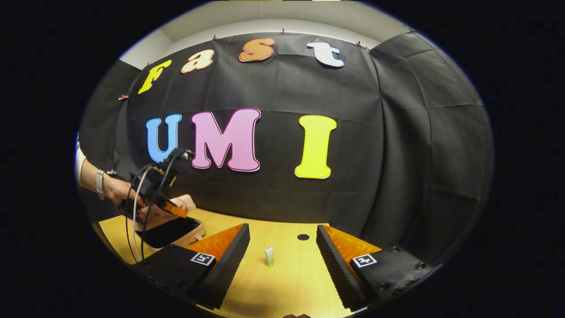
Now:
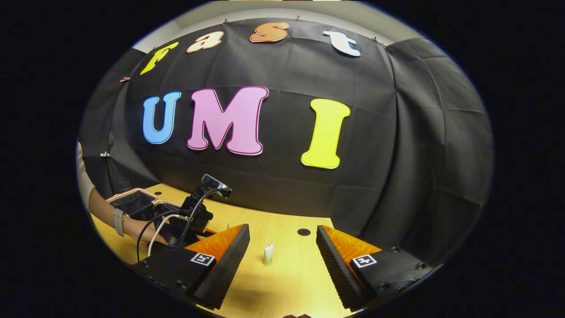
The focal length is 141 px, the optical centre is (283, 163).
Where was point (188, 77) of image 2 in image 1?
[186, 98]
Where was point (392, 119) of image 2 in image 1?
[379, 125]
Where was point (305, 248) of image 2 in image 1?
[304, 250]
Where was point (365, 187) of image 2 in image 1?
[358, 192]
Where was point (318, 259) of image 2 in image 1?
[318, 259]
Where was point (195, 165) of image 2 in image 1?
[200, 182]
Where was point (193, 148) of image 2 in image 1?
[198, 167]
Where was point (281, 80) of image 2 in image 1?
[271, 100]
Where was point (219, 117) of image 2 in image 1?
[218, 139]
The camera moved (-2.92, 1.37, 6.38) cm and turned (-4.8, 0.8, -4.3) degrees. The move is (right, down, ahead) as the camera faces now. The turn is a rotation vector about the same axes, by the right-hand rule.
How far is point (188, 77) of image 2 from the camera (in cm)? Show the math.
Same point in image 1: (186, 98)
Lens distortion: too large to triangulate
Depth ≈ 44.3 cm
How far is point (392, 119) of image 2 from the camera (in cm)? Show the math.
Same point in image 1: (379, 125)
Lens distortion: too large to triangulate
Depth ≈ 49.8 cm
